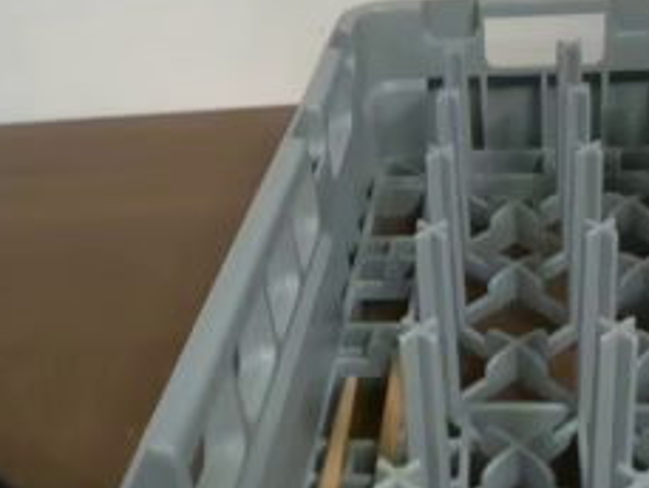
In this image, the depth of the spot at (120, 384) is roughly 40.5cm.
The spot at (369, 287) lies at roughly 41.7cm from the camera.
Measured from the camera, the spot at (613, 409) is 25.9cm away.
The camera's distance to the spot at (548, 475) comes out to 30.3cm.
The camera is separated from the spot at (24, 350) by 43.5cm.
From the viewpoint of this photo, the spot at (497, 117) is 49.4cm away.
